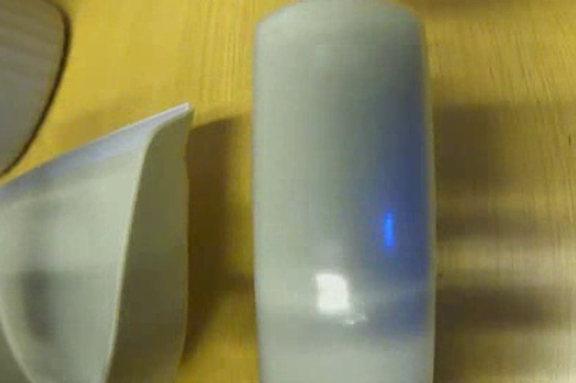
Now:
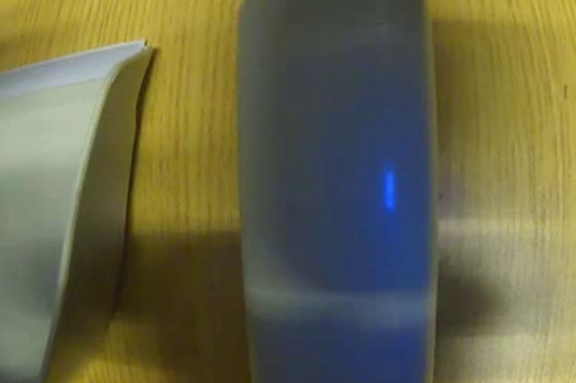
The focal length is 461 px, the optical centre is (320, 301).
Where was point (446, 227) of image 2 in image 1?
[471, 252]
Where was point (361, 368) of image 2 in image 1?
moved
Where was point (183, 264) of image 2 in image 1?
hidden
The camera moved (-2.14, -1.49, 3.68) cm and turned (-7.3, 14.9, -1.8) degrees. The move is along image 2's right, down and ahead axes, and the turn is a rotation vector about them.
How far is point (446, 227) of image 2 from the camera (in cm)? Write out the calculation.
In image 1: (471, 252)
Lens distortion: too large to triangulate
Depth by eye ≈ 11.7 cm
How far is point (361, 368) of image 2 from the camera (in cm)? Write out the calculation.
In image 1: it moved, so can't triangulate
Depth by eye ≈ 7.8 cm
